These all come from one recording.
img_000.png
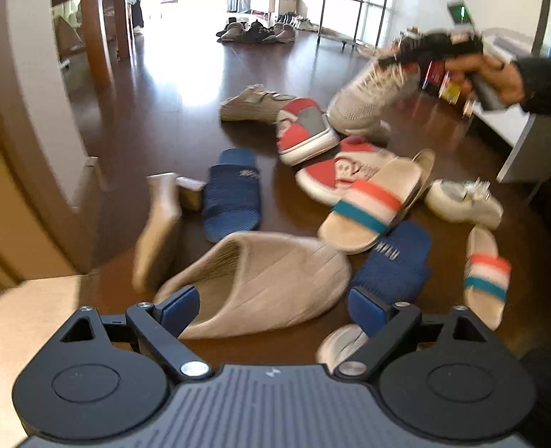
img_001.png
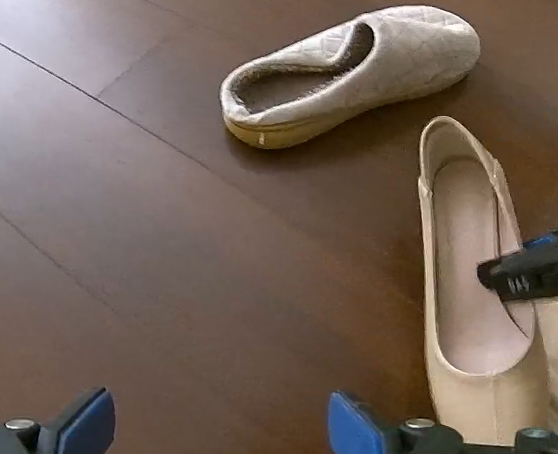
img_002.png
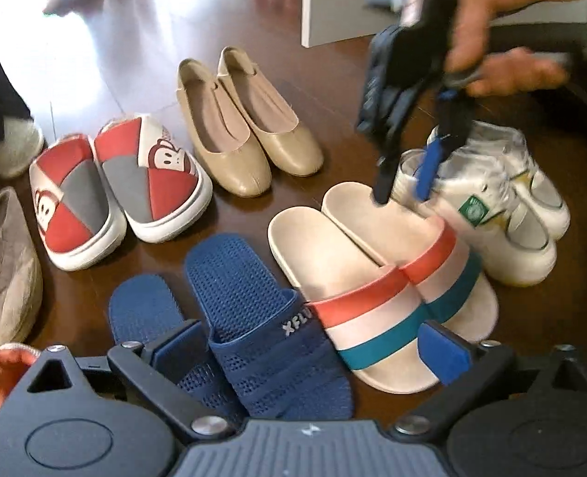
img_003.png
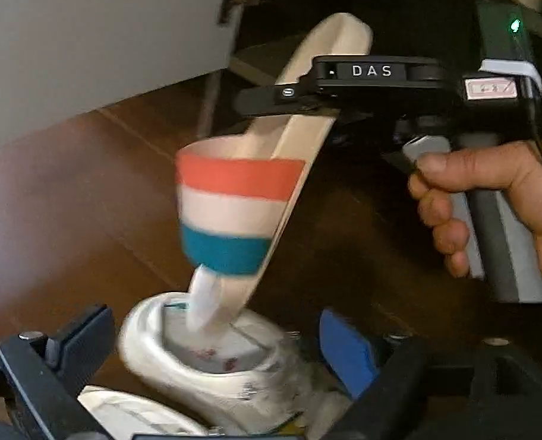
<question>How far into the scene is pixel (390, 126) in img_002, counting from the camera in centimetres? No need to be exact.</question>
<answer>24 centimeters</answer>
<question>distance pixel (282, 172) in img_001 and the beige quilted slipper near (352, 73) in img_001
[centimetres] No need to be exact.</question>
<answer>10 centimeters</answer>
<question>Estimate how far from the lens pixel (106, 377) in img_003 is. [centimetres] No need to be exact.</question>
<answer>35 centimeters</answer>
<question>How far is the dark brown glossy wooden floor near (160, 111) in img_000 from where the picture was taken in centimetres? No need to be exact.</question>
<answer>74 centimeters</answer>
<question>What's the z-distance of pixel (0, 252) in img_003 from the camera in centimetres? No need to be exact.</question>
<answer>38 centimeters</answer>
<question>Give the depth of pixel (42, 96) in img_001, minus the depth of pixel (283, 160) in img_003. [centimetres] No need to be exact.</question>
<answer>25 centimeters</answer>
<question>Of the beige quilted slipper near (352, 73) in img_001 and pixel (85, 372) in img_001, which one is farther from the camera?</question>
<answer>the beige quilted slipper near (352, 73) in img_001</answer>
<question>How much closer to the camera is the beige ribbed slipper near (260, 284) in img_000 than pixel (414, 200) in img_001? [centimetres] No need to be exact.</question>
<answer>11 centimeters</answer>
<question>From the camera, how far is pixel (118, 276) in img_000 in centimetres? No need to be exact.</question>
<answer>37 centimeters</answer>
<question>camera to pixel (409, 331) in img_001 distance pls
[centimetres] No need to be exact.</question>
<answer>39 centimeters</answer>
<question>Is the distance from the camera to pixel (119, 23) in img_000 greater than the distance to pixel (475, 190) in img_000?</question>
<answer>yes</answer>
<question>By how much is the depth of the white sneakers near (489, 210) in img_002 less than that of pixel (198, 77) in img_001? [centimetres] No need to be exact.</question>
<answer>17 centimeters</answer>
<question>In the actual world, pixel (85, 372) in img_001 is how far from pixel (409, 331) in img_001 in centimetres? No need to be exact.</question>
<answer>24 centimeters</answer>
